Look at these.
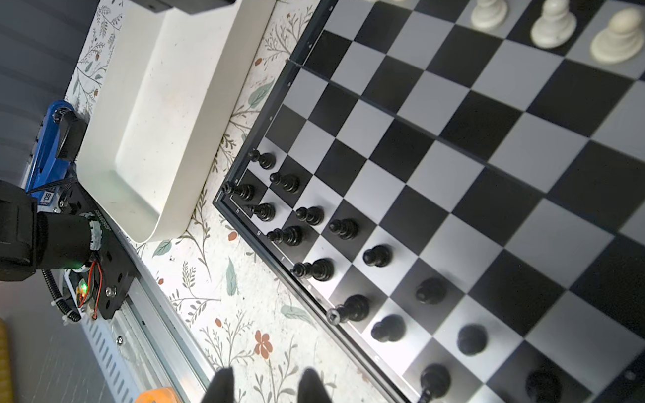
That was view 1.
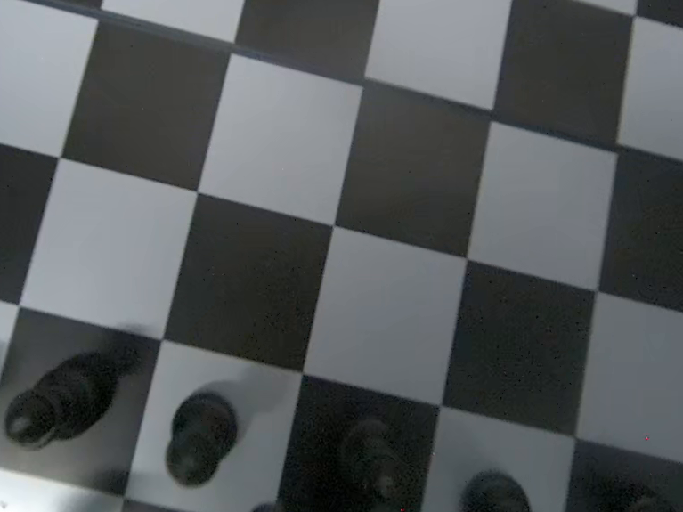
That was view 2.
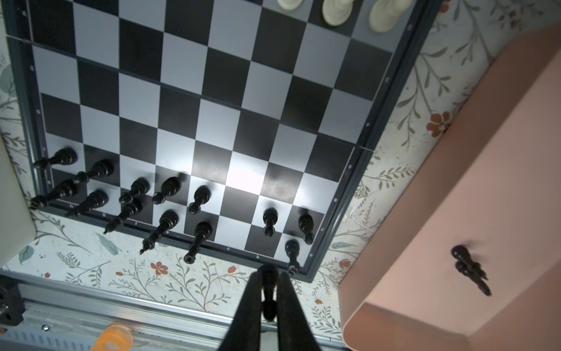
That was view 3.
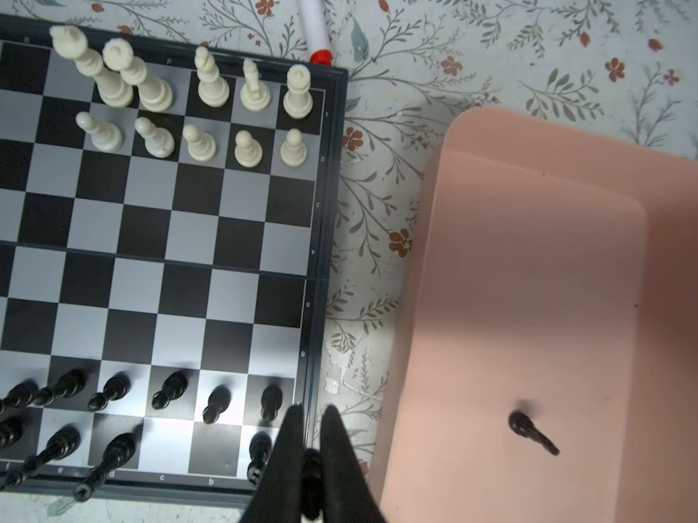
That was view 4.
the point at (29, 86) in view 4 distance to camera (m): 0.148
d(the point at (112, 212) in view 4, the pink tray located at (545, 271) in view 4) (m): 0.282
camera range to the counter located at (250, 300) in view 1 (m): 0.268
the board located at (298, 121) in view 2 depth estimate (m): 0.119
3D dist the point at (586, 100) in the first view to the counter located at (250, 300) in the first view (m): 0.233
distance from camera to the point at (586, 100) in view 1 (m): 0.172
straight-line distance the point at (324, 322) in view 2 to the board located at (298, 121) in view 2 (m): 0.038
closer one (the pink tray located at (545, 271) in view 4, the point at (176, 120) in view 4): point at (176, 120) in view 4
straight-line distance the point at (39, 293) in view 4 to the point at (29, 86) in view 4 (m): 0.115
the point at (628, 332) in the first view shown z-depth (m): 0.156
